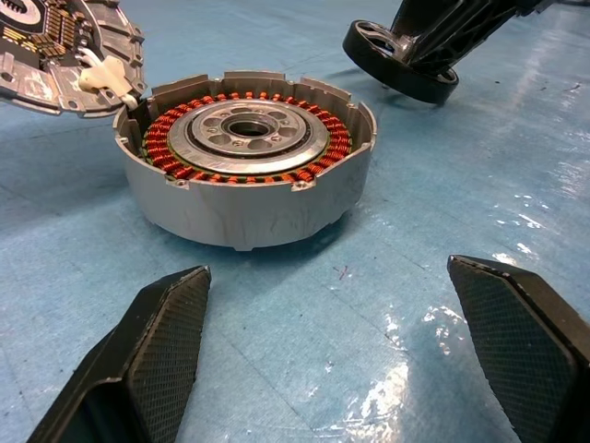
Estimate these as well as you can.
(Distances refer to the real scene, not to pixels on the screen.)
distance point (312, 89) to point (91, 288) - 11.8 cm
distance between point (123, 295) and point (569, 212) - 19.1 cm
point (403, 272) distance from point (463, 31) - 15.0 cm
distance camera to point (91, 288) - 11.5 cm
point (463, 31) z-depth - 19.7 cm
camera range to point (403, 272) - 13.0 cm
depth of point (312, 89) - 16.2 cm
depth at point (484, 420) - 9.3 cm
